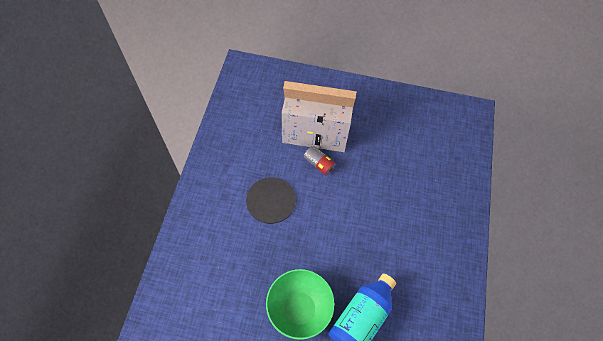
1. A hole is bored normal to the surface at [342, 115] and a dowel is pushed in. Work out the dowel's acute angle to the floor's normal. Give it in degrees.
0 degrees.
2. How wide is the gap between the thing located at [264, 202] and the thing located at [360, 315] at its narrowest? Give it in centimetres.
19.9 centimeters.
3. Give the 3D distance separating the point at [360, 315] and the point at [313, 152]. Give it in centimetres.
34.0 centimeters.
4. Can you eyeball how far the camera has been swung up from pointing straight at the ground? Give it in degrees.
27 degrees.
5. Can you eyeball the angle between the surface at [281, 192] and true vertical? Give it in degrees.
90 degrees.
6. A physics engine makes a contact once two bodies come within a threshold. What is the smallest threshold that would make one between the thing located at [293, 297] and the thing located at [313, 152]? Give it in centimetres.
21.4 centimeters.
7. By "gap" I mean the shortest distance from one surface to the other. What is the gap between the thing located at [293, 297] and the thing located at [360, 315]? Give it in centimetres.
1.0 centimeters.
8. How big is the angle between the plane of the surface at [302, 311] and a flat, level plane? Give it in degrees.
0 degrees.
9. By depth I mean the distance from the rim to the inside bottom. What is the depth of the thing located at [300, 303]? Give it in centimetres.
4.9 centimeters.
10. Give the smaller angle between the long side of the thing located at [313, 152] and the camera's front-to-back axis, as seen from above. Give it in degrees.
50 degrees.
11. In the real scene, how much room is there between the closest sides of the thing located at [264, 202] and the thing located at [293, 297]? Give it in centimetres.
11.9 centimeters.
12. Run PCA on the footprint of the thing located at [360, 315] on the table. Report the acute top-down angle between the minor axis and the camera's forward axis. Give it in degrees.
53 degrees.
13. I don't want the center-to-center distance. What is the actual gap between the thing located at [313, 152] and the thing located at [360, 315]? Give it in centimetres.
23.1 centimeters.
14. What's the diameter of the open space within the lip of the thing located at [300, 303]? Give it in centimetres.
11.3 centimeters.
